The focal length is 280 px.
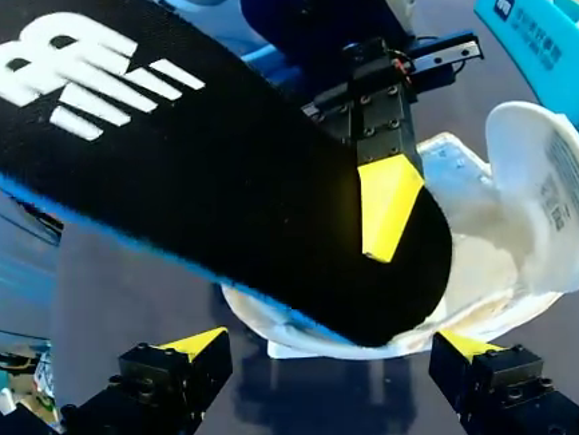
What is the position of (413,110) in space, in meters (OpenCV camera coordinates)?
(0.130, -0.118, 0.268)

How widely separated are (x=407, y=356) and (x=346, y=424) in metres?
0.07

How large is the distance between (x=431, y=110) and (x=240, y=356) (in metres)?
0.31

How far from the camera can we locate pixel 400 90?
114 millimetres

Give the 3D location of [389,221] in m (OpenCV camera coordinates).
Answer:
(0.036, 0.001, 0.096)

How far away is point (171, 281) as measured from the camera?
227 mm

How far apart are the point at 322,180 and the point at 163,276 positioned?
19.7 centimetres

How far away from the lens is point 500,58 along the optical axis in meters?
0.30

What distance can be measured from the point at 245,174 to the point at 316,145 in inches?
1.19

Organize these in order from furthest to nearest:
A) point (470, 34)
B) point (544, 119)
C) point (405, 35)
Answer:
point (405, 35), point (470, 34), point (544, 119)

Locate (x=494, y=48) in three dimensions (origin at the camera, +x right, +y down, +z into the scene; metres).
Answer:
(0.327, -0.295, 0.316)

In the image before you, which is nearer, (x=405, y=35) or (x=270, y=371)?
(x=405, y=35)

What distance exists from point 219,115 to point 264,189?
0.02 metres

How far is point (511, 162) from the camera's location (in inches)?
3.95

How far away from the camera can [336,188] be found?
9.3cm

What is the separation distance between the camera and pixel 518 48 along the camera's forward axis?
0.916 feet

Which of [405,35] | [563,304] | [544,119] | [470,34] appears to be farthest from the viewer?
[563,304]

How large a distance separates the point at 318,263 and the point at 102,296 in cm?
25.5

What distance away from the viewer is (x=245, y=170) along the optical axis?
0.231 ft

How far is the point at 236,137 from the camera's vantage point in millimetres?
69

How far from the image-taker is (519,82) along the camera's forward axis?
280mm

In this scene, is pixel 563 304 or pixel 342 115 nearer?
pixel 342 115

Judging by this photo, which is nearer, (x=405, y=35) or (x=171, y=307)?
(x=405, y=35)
